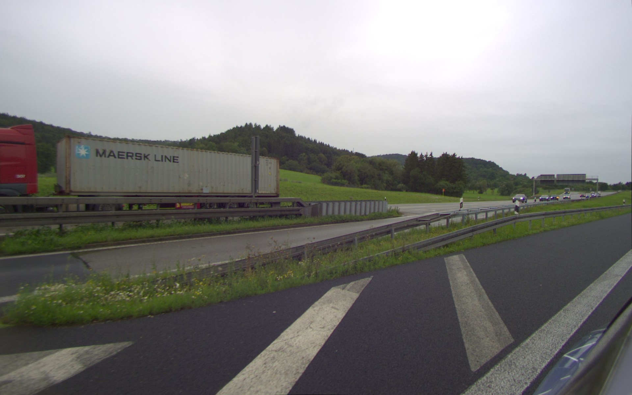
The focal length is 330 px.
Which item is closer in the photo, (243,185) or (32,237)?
(32,237)

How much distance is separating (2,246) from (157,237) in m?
3.49

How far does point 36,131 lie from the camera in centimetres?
1371

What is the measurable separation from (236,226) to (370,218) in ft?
28.6

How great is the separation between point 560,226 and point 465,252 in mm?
11154

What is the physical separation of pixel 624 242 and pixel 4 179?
2265cm

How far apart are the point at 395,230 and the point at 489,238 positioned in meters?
3.38

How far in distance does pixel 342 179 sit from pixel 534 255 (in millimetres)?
60374

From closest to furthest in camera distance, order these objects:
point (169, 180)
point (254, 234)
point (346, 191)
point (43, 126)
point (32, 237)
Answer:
point (32, 237)
point (254, 234)
point (43, 126)
point (169, 180)
point (346, 191)

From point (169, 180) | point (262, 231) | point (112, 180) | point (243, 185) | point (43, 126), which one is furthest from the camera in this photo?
point (243, 185)

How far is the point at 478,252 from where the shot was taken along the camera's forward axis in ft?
28.1

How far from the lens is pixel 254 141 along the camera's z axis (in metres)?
14.0

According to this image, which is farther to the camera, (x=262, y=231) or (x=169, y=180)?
(x=169, y=180)

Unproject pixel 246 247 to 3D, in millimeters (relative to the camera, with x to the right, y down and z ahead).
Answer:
(-1771, 1388, 8798)

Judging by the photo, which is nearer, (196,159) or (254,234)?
(254,234)

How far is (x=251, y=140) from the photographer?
46.4ft

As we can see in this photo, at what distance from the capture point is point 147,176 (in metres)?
16.8

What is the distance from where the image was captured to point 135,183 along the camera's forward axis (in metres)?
16.4

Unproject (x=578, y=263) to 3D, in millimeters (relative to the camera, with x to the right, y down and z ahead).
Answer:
(5956, 1502, 7288)

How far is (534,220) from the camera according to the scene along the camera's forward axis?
1736 centimetres

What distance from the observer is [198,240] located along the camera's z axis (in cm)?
984

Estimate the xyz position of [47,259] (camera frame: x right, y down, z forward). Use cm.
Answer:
(-568, 137, 703)

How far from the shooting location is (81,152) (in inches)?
582
